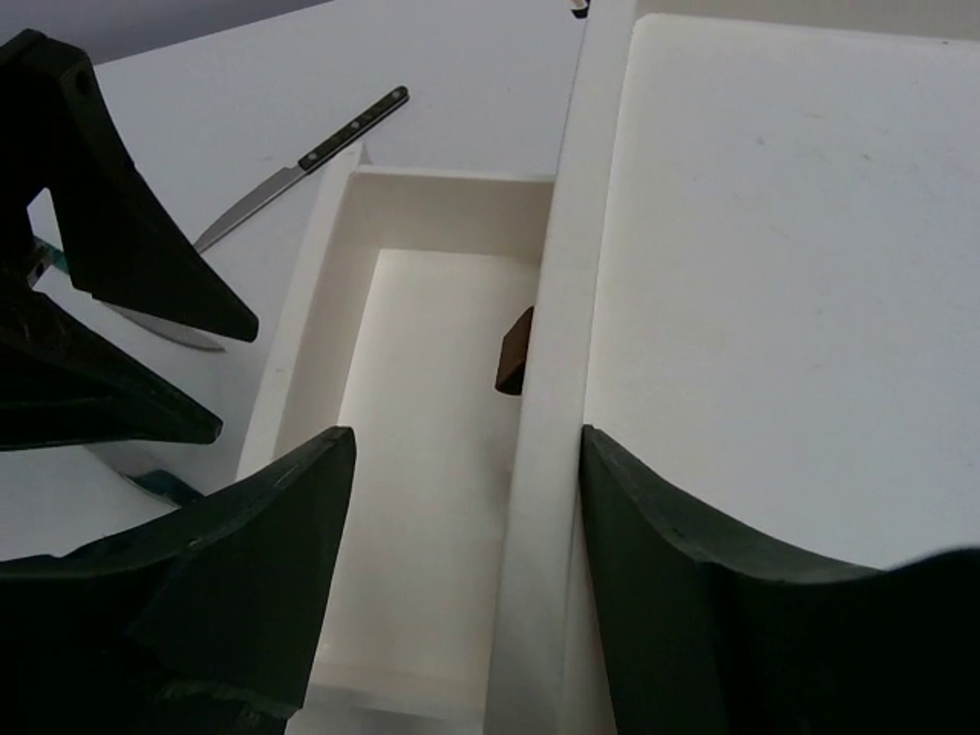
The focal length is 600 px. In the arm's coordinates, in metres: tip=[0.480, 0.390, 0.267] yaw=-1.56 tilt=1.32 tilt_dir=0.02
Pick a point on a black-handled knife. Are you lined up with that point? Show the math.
Black-handled knife: at (287, 176)
Where the gripper would land if lowered vertically: (477, 545)
Offset right in the image ≈ -0.163 m
Offset up in the image ≈ 0.302 m
Image right, in the arm's axes = (cos(yaw), sin(yaw)) = (cos(-1.56), sin(-1.56)) = (0.011, -1.000)
Image up, in the arm's axes = (-sin(yaw), cos(yaw)) = (1.000, 0.011)
Move = offset right × image right + offset up × image up = -0.163 × (0.011, -1.000) + 0.302 × (1.000, 0.011) = (0.300, 0.166) m
New position = tip + move = (0.480, 0.390) + (0.300, 0.166) = (0.780, 0.556) m
Distance to move = √(0.300² + 0.166²) = 0.343 m
Lined up (within 0.02 m)? 0.343 ≥ 0.02, so no
